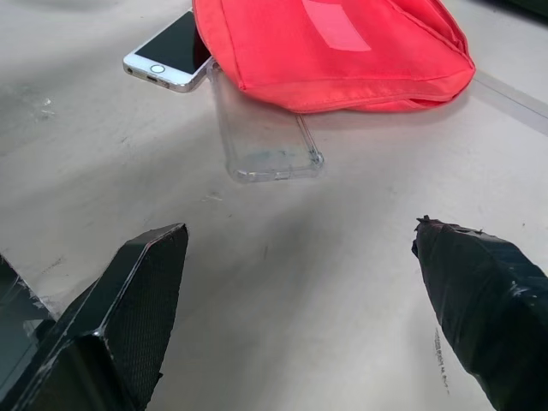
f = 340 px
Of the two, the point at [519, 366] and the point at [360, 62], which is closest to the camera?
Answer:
point at [519, 366]
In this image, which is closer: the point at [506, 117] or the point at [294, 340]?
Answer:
point at [294, 340]
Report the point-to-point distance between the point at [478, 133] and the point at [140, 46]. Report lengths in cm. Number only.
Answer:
27.7
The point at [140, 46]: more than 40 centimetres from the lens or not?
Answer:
no
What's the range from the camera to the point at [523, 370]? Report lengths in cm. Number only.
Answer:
6.1
